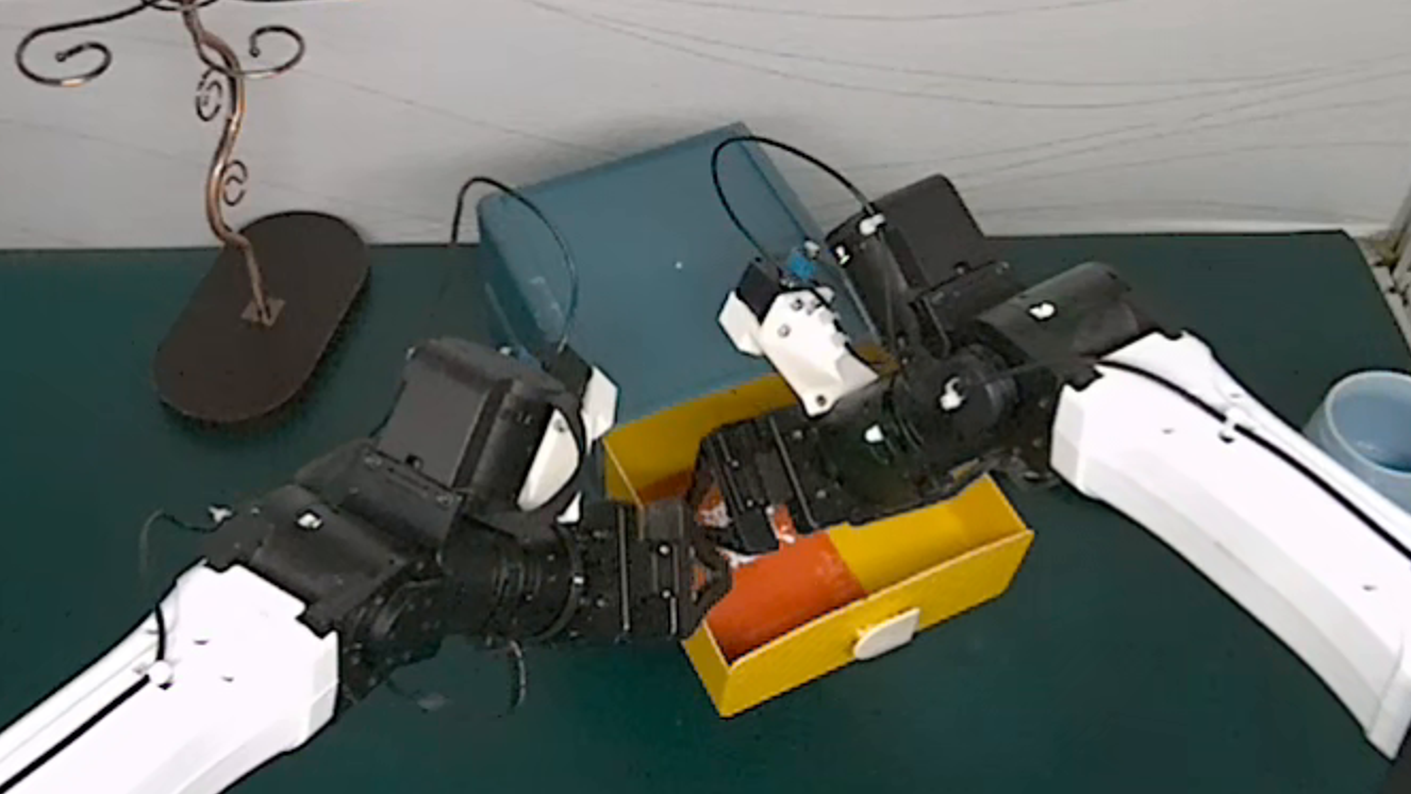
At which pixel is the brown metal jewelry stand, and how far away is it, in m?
(271, 296), 1.170 m
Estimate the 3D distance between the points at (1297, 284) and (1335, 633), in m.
0.770
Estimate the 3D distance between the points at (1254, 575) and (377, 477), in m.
0.341
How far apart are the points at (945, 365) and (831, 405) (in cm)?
13.5
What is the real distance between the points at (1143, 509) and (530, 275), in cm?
42.0
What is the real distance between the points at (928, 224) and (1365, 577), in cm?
24.9
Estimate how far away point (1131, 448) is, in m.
0.596
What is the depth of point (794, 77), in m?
1.194
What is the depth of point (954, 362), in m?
0.644
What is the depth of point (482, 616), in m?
0.684
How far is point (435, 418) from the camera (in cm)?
63.4
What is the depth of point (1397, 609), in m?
0.528
